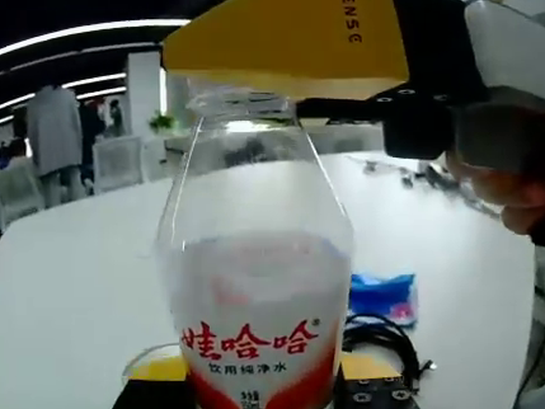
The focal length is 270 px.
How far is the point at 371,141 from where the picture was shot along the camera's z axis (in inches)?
100.25

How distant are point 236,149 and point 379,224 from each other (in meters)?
0.61

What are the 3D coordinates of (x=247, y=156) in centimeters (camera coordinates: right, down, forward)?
(-0.6, -1.2, 6.9)

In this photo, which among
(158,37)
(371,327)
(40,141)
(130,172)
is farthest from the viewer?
(158,37)

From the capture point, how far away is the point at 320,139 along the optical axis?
2322 millimetres

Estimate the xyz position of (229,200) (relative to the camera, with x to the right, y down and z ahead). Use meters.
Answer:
(-0.010, -0.001, 0.065)

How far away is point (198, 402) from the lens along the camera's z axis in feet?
0.25

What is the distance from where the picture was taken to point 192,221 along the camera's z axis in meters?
0.06

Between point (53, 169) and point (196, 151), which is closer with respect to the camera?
point (196, 151)

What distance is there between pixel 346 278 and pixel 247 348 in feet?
0.11

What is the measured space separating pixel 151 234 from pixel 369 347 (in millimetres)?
483

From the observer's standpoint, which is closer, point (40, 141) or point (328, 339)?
point (328, 339)

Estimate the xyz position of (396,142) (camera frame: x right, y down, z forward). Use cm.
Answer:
(4.9, -2.5, 9.7)

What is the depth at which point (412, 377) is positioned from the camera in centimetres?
21.2

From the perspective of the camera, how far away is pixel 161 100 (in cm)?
499.0

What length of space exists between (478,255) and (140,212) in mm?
859

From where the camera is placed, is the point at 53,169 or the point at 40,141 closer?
the point at 40,141

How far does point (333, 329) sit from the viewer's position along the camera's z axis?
2.81 inches

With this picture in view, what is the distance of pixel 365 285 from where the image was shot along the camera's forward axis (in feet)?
1.13

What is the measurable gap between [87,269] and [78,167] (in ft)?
5.87

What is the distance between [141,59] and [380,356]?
5.94 metres

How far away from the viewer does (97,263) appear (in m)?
0.43

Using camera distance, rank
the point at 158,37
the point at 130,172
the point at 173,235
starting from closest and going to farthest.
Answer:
the point at 173,235 → the point at 130,172 → the point at 158,37
